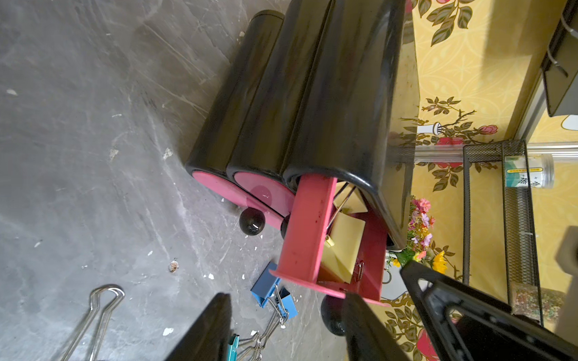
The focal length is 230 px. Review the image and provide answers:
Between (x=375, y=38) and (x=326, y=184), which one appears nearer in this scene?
(x=326, y=184)

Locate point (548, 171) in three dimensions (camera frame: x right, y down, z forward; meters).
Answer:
(0.645, -0.021, 0.577)

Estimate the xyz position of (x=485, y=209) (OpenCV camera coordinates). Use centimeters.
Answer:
(59.2, 8.2, 70.0)

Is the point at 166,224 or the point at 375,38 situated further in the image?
the point at 166,224

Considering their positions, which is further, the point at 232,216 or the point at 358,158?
the point at 232,216

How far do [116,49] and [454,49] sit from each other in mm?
641

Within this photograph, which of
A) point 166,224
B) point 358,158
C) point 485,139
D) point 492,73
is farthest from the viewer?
point 485,139

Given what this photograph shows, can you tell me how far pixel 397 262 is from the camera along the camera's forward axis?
693 millimetres

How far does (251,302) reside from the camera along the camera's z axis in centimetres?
32.4

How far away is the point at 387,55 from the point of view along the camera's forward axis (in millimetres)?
167

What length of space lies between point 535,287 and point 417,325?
0.945 ft

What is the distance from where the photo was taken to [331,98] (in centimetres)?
15.7

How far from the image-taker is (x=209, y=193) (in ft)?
0.839

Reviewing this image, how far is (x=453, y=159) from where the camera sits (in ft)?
2.614

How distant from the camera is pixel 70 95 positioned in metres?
0.155

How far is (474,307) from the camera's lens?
0.462ft

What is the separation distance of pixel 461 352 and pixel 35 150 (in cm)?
29.2

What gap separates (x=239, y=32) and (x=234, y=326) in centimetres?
35.5

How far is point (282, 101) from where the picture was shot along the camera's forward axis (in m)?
0.190

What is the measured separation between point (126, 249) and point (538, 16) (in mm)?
730

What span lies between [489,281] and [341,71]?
0.765m

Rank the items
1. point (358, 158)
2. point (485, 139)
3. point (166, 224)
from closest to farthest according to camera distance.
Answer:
point (358, 158)
point (166, 224)
point (485, 139)

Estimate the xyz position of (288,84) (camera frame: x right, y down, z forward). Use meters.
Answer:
(-0.001, -0.078, 0.196)
